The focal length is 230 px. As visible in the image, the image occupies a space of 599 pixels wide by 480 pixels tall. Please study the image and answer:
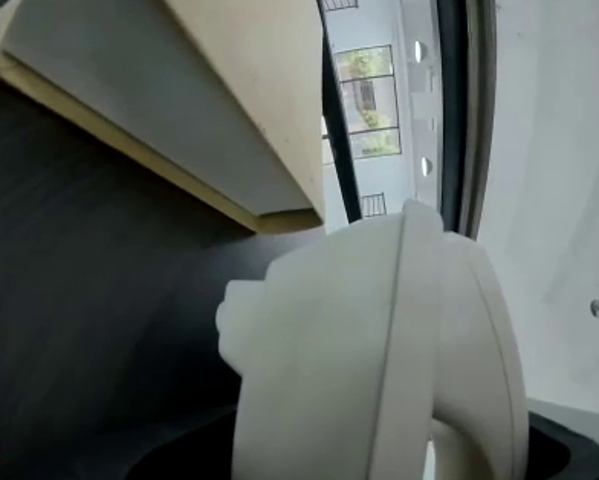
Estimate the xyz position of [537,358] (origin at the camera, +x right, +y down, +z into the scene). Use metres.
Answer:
(3.738, 1.797, 2.089)

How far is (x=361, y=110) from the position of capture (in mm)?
6317

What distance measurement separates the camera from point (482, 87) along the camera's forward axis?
23.6 centimetres

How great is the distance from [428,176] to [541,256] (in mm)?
3968

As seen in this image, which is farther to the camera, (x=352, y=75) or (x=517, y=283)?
(x=352, y=75)

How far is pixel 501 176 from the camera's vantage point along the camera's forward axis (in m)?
3.463

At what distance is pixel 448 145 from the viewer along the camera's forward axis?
30.0 centimetres

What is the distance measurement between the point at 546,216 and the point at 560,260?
779 millimetres

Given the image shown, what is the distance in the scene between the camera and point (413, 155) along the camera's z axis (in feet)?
20.842

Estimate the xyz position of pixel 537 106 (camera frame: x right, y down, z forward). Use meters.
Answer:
(3.345, -2.371, 2.230)

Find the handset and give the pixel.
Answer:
(373, 450)

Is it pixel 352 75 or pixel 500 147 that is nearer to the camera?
pixel 500 147

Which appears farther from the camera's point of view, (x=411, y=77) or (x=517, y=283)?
(x=411, y=77)

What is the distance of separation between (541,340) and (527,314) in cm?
57.2

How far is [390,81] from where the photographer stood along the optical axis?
5651 mm

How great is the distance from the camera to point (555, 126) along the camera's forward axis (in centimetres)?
195.3

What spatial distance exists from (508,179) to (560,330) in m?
3.004

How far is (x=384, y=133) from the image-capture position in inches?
254.83
